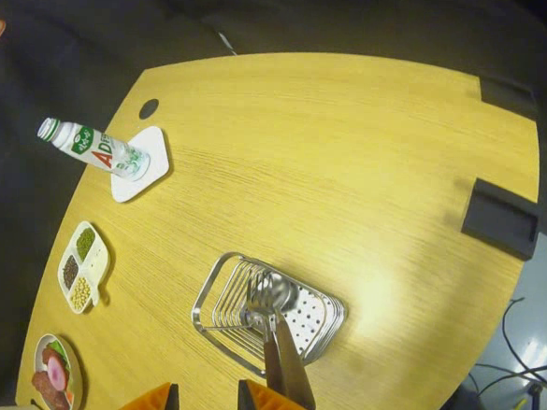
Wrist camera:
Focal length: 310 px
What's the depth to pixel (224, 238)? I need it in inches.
Looks like 14.9 inches.

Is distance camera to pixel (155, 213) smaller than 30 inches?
Yep.

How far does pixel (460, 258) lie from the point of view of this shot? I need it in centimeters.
23.5 centimeters, roughly.

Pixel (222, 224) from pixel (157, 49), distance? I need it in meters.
I get 0.750 meters.

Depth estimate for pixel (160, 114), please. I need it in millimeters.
The depth is 612 millimeters.

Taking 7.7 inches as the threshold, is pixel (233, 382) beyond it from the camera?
Yep.

